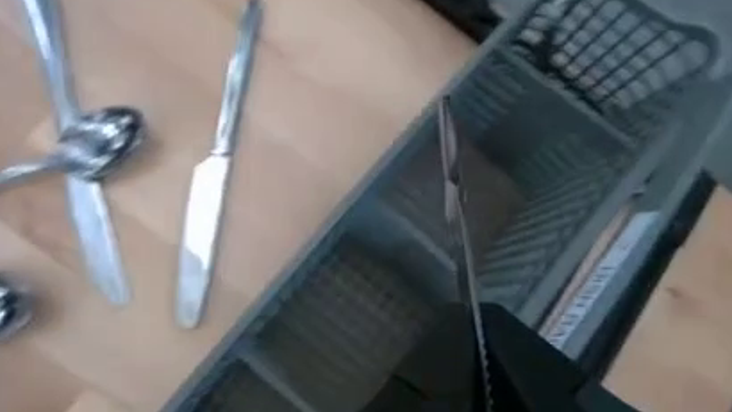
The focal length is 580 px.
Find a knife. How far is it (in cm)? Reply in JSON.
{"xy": [209, 177], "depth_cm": 37.2}
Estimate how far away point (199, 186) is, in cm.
37.0
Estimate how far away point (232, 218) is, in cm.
37.3
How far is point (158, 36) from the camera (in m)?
0.381
